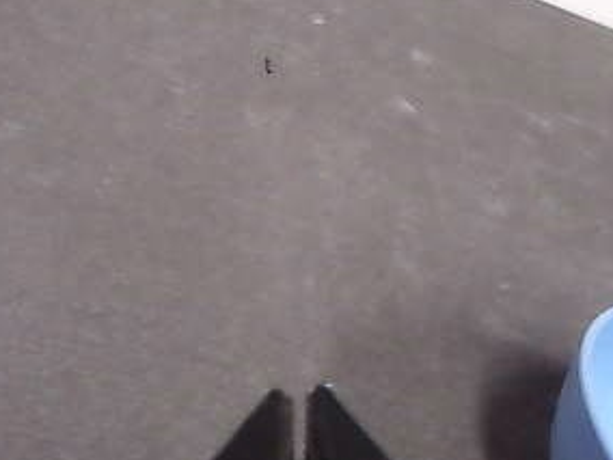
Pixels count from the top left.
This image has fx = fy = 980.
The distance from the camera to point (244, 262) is 35 cm.
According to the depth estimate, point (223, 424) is 29 cm from the camera.
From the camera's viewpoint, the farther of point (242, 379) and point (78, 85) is point (78, 85).
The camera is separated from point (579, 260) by 45 cm.
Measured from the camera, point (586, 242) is 46 cm away.
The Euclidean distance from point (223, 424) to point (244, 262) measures 8 cm.
